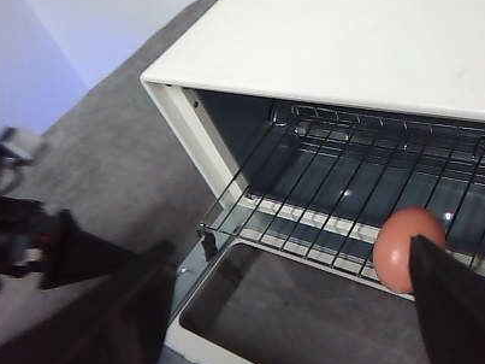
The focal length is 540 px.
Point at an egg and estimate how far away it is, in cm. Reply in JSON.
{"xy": [410, 222], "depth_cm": 37.1}
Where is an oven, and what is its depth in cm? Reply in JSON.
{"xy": [472, 77], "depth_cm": 29.5}
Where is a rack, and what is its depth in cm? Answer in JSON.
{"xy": [325, 174], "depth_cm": 54.3}
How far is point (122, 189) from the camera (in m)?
0.68
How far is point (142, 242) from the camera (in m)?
0.59
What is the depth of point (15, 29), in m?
1.17
